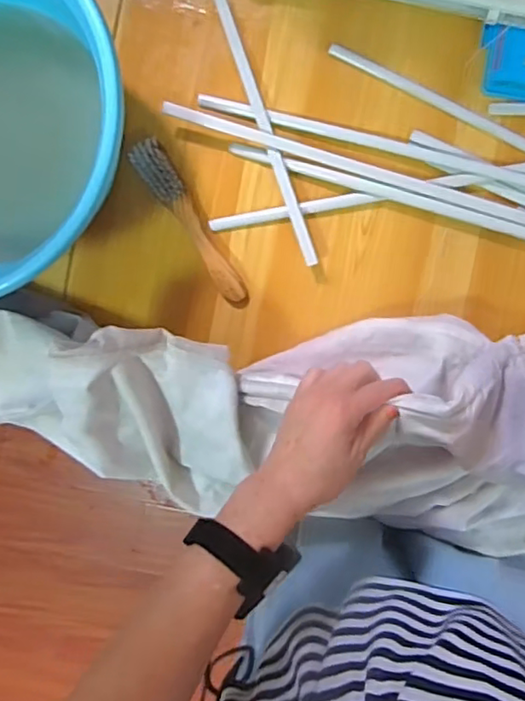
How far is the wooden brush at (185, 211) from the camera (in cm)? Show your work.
Edge pixels: (137, 141), (247, 306)
Actual span across the line of sight ≈ 21.6 cm
Span in the image = √((247 − 137)² + (306 − 141)²) = 198 px
Focal length ≈ 590 px
Distance = focal length × actual span / span in the image = 590 × 21.6 / 198 = 64.4 cm
